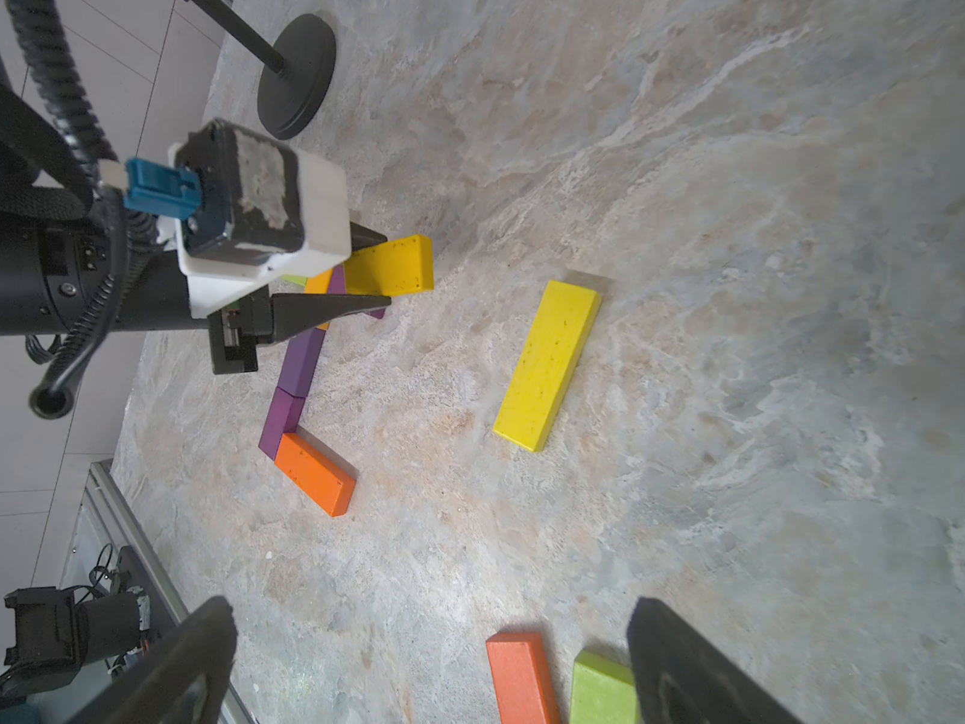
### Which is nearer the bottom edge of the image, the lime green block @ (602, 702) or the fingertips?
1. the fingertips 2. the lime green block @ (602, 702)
2

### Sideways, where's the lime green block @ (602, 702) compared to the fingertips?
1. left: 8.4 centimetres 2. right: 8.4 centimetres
2

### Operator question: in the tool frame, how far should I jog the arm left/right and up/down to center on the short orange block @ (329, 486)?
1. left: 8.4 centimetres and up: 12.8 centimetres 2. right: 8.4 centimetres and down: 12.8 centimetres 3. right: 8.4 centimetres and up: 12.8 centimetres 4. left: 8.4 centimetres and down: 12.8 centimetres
4

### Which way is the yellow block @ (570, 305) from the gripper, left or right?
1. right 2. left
1

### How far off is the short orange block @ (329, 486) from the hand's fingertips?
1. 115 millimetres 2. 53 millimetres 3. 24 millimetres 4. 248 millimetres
4

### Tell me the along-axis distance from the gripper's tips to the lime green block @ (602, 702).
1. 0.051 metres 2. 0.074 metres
1

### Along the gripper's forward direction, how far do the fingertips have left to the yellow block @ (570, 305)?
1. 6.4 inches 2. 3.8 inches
1

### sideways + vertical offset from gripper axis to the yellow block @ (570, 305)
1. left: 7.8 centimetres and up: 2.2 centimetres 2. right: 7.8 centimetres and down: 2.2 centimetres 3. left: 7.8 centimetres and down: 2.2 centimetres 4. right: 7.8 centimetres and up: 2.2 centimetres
4

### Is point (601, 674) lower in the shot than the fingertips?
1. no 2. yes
2

